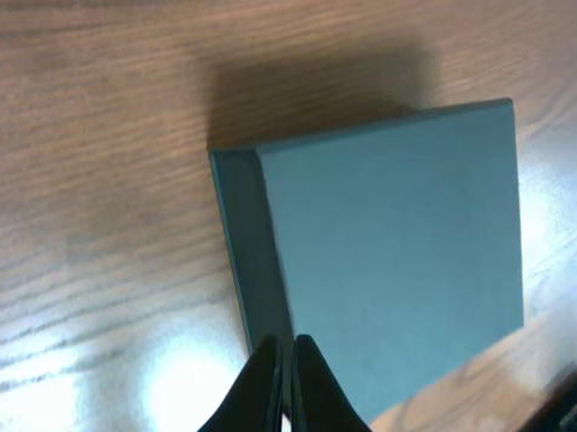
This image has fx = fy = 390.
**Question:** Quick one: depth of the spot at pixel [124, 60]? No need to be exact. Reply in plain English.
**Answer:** Maybe 23 centimetres.

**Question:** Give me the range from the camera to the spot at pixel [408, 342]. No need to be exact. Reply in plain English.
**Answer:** Looks like 25 centimetres.

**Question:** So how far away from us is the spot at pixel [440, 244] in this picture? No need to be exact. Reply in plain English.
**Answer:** It's 26 centimetres away.

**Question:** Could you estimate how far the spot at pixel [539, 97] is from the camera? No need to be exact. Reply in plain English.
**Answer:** Maybe 43 centimetres.

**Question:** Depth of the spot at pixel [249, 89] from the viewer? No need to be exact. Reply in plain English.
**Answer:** I'd estimate 27 centimetres.

